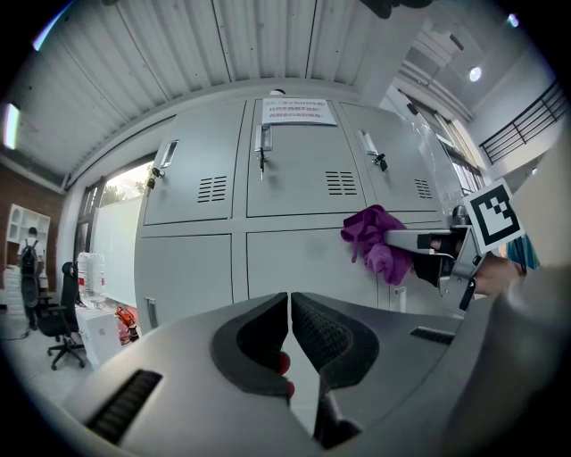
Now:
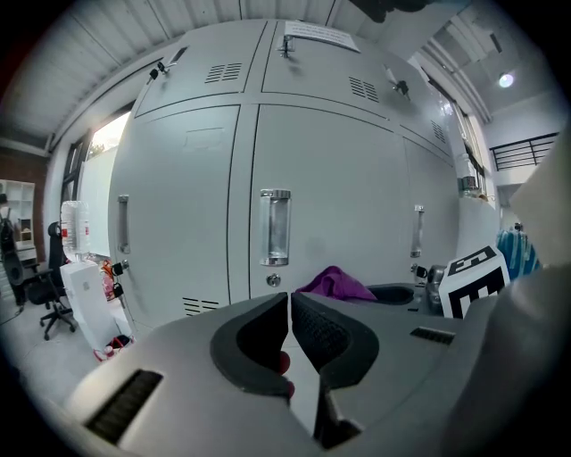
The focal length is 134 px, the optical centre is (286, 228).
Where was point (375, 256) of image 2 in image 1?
hidden
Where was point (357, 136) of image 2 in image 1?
[335, 247]
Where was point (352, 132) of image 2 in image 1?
[331, 245]
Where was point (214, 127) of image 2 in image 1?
[214, 257]
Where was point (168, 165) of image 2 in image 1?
[184, 286]
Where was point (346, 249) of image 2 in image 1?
hidden
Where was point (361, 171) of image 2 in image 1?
[339, 282]
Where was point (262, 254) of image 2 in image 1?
hidden
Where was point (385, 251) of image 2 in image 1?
hidden
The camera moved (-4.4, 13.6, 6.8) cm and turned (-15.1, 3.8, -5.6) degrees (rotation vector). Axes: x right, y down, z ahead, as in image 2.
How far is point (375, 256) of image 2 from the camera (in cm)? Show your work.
Match in image 1: hidden, so can't triangulate
Depth ≈ 20.2 cm
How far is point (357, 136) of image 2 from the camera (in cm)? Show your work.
Match in image 1: (335, 247)
Lens distortion: too large to triangulate
Depth ≈ 18.7 cm
